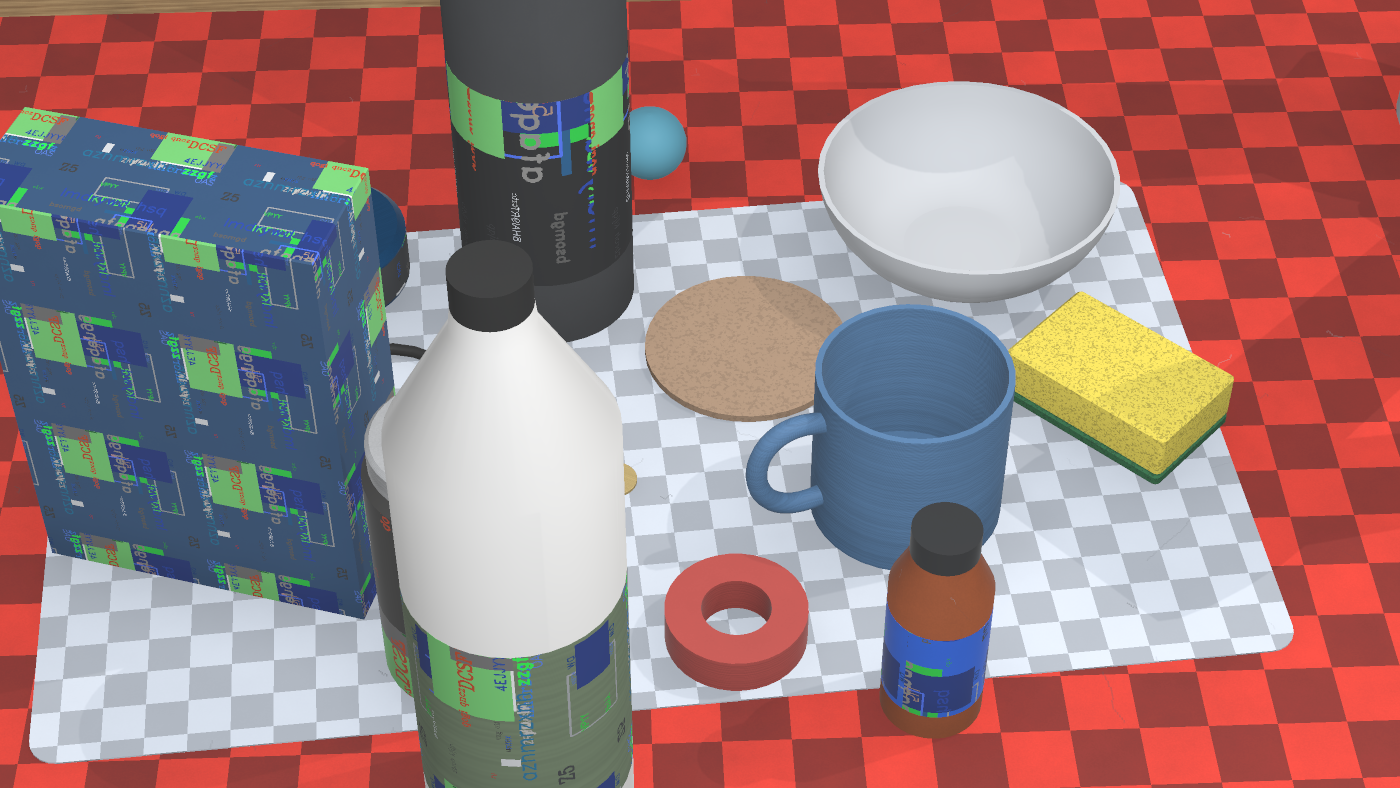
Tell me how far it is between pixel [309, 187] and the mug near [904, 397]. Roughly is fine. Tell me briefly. About 1 ft, straight-line.
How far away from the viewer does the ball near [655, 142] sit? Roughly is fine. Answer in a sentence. I'd say 4 ft.
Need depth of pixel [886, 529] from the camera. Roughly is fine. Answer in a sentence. Its depth is about 4 ft.
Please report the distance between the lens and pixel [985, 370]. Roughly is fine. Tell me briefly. 4 ft from the camera.
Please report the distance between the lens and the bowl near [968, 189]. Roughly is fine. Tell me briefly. Somewhere near 4 ft.
